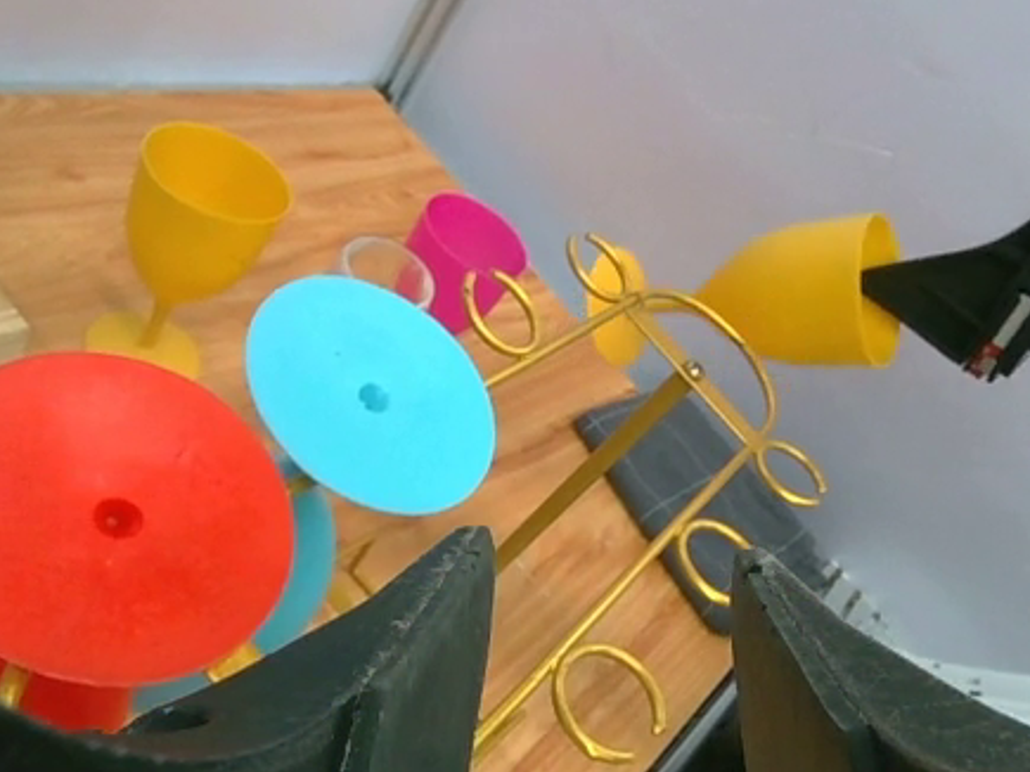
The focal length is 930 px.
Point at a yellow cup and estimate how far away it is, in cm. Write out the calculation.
Position in the image: (789, 290)
Edge pixels: (797, 226), (797, 363)
Apparent size = 363 − 226 = 137 px
Real size ≈ 7.6 cm
Depth = focal length × real size / apparent size = 930 × 7.6 / 137 = 51.6 cm
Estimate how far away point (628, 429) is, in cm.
40.0
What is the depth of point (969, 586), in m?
0.897
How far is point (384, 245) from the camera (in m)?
0.566
